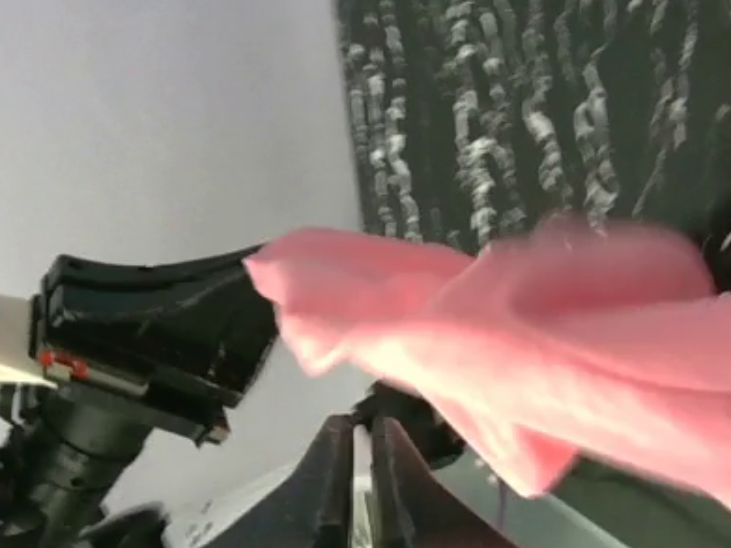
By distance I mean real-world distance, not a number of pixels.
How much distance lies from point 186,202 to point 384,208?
0.721 feet

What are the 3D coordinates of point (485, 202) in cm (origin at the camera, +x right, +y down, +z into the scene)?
(10.6, -6.2, 65.4)

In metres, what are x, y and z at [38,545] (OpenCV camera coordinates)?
(-0.156, 0.129, 0.339)

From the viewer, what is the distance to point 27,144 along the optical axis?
0.732m

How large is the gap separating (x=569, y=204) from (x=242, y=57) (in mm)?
421

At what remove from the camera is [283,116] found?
84.7cm

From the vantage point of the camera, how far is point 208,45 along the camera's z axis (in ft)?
2.587

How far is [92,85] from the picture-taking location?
0.747 metres

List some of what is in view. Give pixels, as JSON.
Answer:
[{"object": "pink cloth", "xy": [662, 339]}]

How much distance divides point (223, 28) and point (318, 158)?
6.99 inches

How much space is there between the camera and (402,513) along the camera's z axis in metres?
0.088

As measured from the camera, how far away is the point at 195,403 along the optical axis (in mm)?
340

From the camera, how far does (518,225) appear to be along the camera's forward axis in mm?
622

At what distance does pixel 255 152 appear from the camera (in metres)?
0.842

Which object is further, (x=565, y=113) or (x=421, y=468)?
(x=565, y=113)

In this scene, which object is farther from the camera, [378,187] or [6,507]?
[378,187]

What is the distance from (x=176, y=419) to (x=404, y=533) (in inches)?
10.56

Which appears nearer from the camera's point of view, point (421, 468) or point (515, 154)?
point (421, 468)
